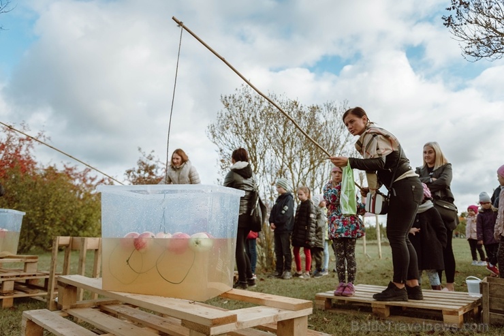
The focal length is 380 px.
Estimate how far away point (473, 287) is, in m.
4.07
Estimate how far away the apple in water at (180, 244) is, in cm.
177.7
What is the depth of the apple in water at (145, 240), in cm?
182.0
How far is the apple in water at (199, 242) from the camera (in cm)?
176.8
